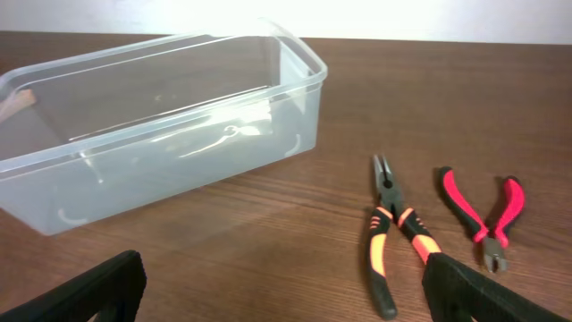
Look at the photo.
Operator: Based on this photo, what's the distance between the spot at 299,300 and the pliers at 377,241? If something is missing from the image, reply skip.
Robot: The distance is about 0.077 metres.
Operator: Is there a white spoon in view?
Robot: No.
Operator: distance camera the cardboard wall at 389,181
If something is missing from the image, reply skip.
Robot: skip
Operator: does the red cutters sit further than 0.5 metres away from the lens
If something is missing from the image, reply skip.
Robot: No.
